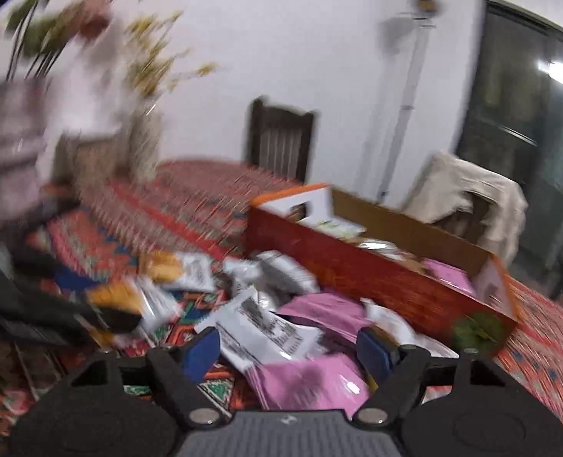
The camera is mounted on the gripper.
camera depth of point (499, 274): 31cm
point (165, 253) or point (386, 192) in front: point (165, 253)
lens-to-point (333, 136) distance: 150cm
point (528, 347) distance from lens: 26cm
distance between point (165, 253) and point (333, 136): 139cm
